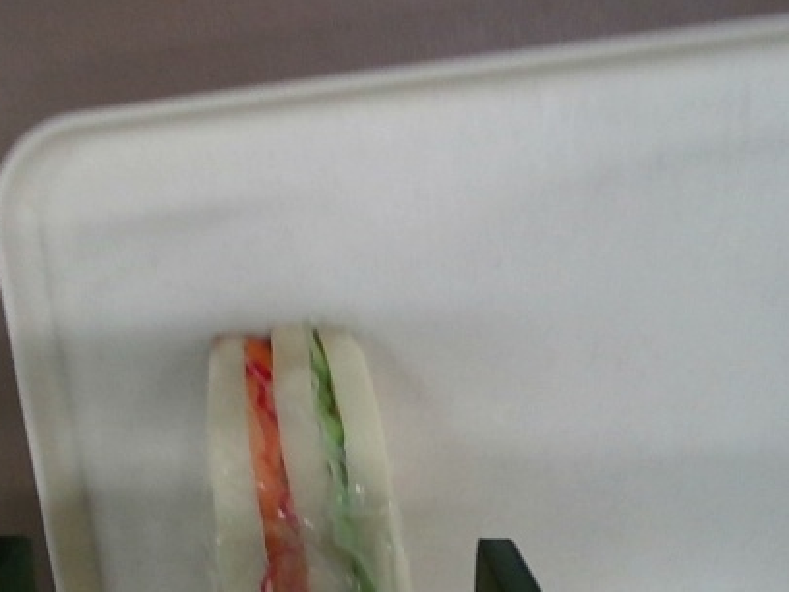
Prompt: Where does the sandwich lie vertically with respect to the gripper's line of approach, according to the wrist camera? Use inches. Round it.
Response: down: 1

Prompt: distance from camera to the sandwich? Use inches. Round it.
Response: 8

